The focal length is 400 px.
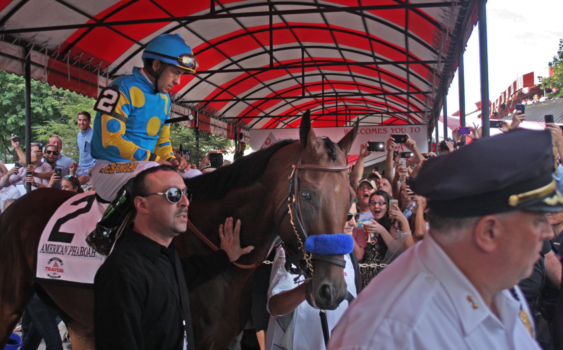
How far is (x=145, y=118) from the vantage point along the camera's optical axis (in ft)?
10.4

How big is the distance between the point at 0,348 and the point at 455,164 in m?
4.10

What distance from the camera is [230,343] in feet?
9.50

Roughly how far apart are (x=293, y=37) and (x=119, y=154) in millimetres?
9633

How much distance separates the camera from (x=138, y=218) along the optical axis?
2.25 m

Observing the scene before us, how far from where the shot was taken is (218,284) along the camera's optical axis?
2.71 meters

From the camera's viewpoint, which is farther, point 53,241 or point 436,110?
point 436,110

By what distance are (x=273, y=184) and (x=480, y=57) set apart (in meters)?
3.95

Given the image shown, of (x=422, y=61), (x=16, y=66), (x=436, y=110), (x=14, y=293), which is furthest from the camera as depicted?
(x=436, y=110)

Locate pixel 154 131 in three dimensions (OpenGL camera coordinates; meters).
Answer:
(-1.04, 0.36, -3.31)

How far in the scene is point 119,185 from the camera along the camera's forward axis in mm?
2869

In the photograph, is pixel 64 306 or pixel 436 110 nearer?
pixel 64 306

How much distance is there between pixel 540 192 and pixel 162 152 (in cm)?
322

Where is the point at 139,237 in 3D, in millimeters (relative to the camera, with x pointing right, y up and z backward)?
(-736, -324, -2090)

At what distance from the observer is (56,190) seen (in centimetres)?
384

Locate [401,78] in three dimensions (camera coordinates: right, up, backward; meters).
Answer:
(4.07, 3.28, -13.70)

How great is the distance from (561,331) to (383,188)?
2989 mm

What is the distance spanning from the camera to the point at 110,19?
837 cm

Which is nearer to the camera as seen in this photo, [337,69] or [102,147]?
[102,147]

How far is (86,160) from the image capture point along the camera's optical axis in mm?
5719

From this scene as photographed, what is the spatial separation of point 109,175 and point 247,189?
106 cm

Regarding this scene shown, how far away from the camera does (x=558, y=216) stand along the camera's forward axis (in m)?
3.58

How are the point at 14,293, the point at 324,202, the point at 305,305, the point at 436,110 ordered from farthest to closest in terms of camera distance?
1. the point at 436,110
2. the point at 14,293
3. the point at 305,305
4. the point at 324,202
